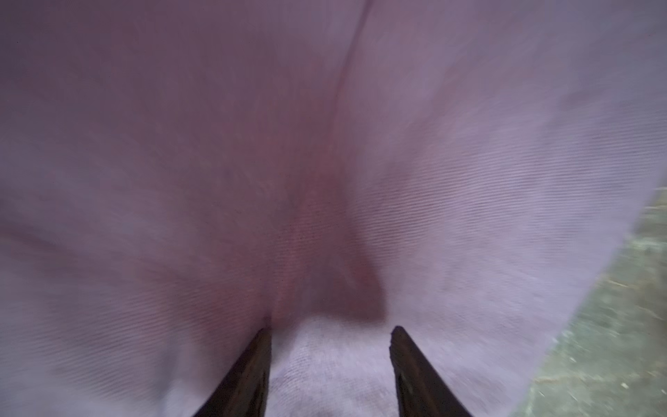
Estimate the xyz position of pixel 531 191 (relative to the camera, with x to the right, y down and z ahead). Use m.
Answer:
(0.086, -0.006, 0.100)

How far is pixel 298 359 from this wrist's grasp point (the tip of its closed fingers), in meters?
0.027

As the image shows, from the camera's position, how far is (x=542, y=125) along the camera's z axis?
96mm

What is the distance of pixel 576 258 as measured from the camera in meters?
0.115

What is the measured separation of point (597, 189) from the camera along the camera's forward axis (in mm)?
102

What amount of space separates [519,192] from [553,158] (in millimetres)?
18

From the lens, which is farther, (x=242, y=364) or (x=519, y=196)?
(x=519, y=196)

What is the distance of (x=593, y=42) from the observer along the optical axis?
9.3 cm

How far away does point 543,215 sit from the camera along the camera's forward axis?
10.3 centimetres

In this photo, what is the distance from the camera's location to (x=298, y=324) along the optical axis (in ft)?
0.352

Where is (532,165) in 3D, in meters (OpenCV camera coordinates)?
(0.085, -0.016, 0.098)

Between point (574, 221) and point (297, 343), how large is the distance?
136mm

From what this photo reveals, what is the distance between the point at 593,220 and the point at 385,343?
0.361ft

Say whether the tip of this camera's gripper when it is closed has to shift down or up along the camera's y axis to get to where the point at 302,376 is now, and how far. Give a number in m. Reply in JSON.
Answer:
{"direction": "down", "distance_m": 0.025}

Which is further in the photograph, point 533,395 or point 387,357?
point 533,395

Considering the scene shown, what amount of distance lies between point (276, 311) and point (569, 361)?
191 mm

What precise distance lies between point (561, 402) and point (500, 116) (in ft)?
0.626

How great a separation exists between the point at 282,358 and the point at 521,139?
0.450 feet

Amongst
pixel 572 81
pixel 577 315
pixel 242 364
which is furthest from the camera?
pixel 577 315

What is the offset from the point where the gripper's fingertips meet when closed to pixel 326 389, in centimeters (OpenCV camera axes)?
(-0.2, 3.3, 2.1)

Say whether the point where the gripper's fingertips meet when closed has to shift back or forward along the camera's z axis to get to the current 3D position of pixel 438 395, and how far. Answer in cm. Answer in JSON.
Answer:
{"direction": "back", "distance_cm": 3.3}

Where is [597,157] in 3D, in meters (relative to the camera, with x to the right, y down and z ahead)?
(0.113, -0.019, 0.099)

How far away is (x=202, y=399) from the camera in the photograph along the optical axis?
10.4 centimetres

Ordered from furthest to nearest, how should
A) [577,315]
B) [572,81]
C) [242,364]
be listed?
1. [577,315]
2. [572,81]
3. [242,364]

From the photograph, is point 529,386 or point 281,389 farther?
point 529,386

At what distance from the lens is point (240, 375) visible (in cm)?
7.0

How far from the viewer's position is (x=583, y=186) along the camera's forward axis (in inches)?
3.98
